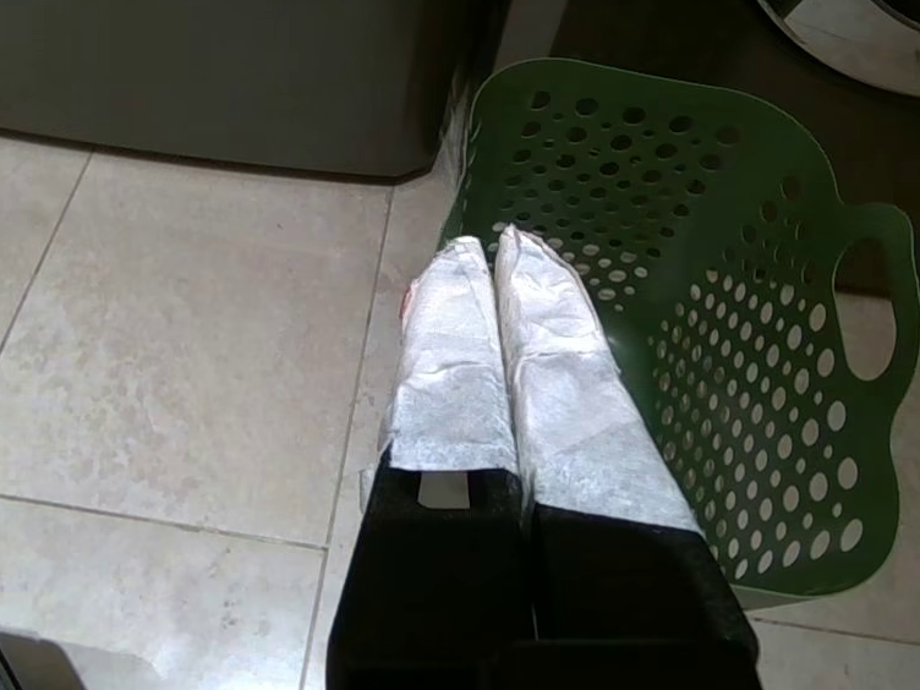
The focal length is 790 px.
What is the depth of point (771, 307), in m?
0.619
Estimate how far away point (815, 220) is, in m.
0.581
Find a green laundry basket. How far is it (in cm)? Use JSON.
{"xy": [660, 174], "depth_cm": 67.4}
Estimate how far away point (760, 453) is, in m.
0.609
